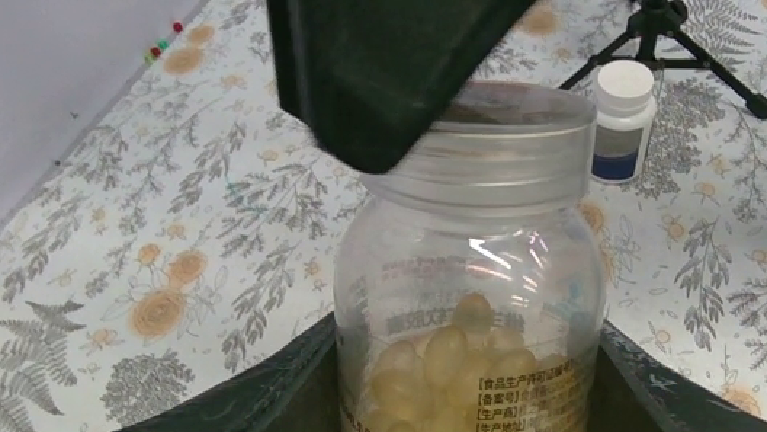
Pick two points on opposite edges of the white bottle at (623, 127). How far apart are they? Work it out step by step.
True span ~ 9.4 cm
Edges: (622, 182), (625, 60)
Span in pixels = sqrt((625 - 622)**2 + (182 - 60)**2) = 122 px
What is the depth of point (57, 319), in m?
0.466
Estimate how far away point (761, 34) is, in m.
0.580
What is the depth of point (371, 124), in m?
0.080
